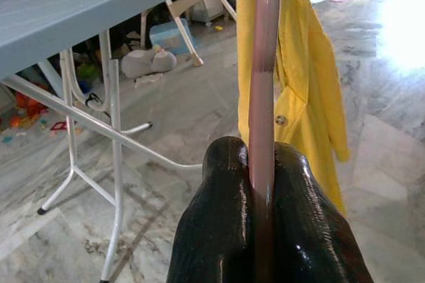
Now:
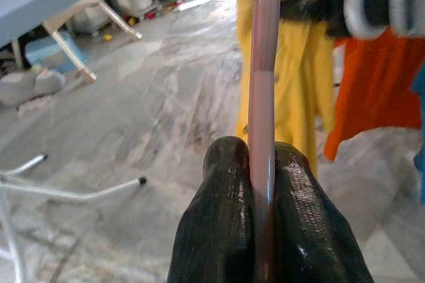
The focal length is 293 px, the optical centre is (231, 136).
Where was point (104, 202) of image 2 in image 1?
[194, 176]
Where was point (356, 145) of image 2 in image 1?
out of view
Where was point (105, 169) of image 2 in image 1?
[199, 146]
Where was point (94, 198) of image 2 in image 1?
[188, 169]
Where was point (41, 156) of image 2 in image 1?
[148, 124]
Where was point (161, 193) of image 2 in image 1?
hidden
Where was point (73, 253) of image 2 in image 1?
[161, 215]
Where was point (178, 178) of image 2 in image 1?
hidden
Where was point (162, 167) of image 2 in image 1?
hidden
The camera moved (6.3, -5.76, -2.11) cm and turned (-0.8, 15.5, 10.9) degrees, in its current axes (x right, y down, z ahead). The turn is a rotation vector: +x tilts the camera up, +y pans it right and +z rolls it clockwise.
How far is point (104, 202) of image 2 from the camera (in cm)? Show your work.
Same point in image 1: (194, 176)
Lens distortion: small
Without the rotation = (194, 176) rotated by (0.8, -15.5, -10.9) degrees = (118, 189)
Parallax in x = 118 − 104 = 14 px
Pixels from centre = 118 − 231 = -113 px
Depth = (focal length × move right − pixels from centre × move ahead) / parallax = (293 × 6.3 − (-113) × (-2.11)) / 14 = (1845.9 − 238.43) / 14 = 1607.47 / 14 = 114.8 cm
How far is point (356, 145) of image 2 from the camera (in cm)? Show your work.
Same point in image 1: out of view, so can't triangulate
Estimated depth ≈ 120.1 cm
